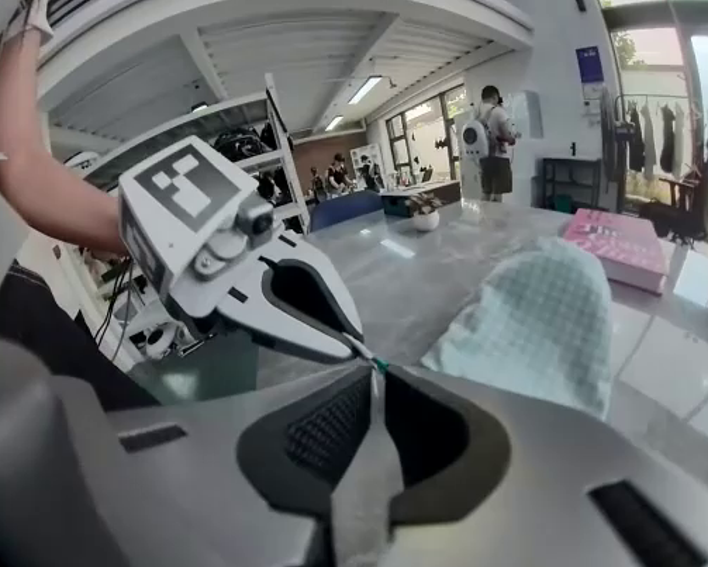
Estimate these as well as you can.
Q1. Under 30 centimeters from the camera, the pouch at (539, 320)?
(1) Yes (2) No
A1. 1

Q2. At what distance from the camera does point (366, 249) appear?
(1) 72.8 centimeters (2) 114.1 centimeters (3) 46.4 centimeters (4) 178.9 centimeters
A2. 3

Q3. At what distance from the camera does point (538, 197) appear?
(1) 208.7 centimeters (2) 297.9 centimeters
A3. 1

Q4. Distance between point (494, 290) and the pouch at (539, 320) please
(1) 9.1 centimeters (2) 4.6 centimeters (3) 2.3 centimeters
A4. 2

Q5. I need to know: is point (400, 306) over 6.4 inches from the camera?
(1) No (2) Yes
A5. 2

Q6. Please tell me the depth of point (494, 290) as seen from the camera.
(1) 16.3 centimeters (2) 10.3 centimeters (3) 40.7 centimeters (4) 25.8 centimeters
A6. 1

